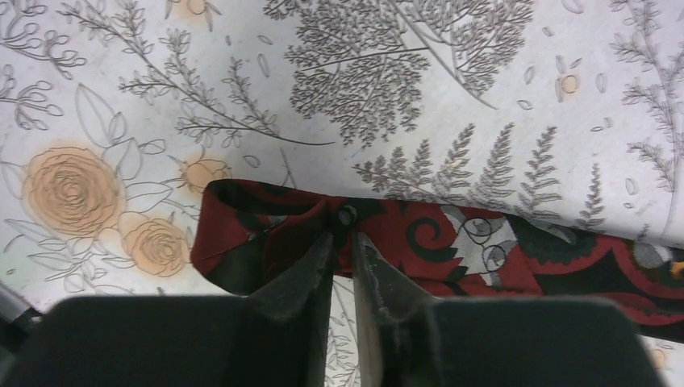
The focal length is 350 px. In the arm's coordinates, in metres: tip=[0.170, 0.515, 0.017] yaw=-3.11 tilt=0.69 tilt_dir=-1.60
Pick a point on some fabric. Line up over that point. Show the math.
Fabric: at (471, 251)
Going straight down, the gripper lands at: (343, 240)
Error right in the image ≈ 0.055 m
Error up in the image ≈ -0.005 m
Image right, in the arm's axes = (cos(yaw), sin(yaw)) = (cos(-3.11), sin(-3.11)) = (-1.000, -0.032)
Image up, in the arm's axes = (-sin(yaw), cos(yaw)) = (0.032, -1.000)
Move = error right × image right + error up × image up = 0.055 × (-1.000, -0.032) + (-0.005) × (0.032, -1.000) = (-0.055, 0.003) m
Goal = tip + move = (0.170, 0.515) + (-0.055, 0.003) = (0.115, 0.518) m
Distance to move = √((-0.055)² + 0.003²) = 0.055 m
Lined up before the move (within 0.02 m)? 0.055 ≥ 0.02, so no
